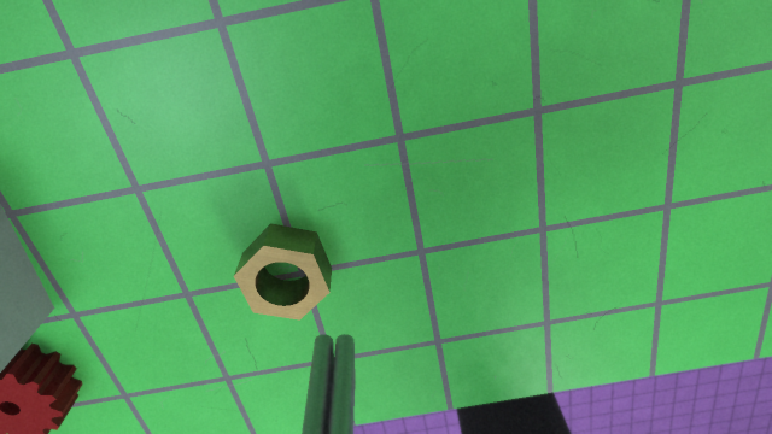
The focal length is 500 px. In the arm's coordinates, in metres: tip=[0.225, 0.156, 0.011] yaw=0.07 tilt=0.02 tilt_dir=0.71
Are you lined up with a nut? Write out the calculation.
Nut: at (279, 291)
Going straight down, the gripper lands at: (343, 228)
Offset right in the picture: about -0.027 m
Offset up in the picture: about -0.024 m
Picture right, in the arm's axes = (cos(yaw), sin(yaw)) = (cos(0.07), sin(0.07)) = (0.998, 0.070)
Picture up, in the arm's axes = (-sin(yaw), cos(yaw)) = (-0.070, 0.998)
Move = offset right * picture right + offset up * picture up = -0.027 * (0.998, 0.070) + (-0.024) * (-0.070, 0.998) = (-0.025, -0.026) m
Target = tip + move = (0.225, 0.156) + (-0.025, -0.026) = (0.200, 0.130) m
Distance to move = sqrt((-0.025)^2 + (-0.026)^2) = 0.036 m
Lined up (within 0.02 m)? 0.036 >= 0.02, so no
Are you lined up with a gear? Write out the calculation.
Gear: at (36, 392)
Going straight down, the gripper lands at: (343, 228)
Offset right in the picture: about -0.131 m
Offset up in the picture: about -0.069 m
Picture right, in the arm's axes = (cos(yaw), sin(yaw)) = (cos(0.07), sin(0.07)) = (0.998, 0.070)
Picture up, in the arm's axes = (-sin(yaw), cos(yaw)) = (-0.070, 0.998)
Move = offset right * picture right + offset up * picture up = -0.131 * (0.998, 0.070) + (-0.069) * (-0.070, 0.998) = (-0.126, -0.078) m
Target = tip + move = (0.225, 0.156) + (-0.126, -0.078) = (0.099, 0.078) m
Distance to move = sqrt((-0.126)^2 + (-0.078)^2) = 0.148 m
Lined up (within 0.02 m)? 0.148 >= 0.02, so no
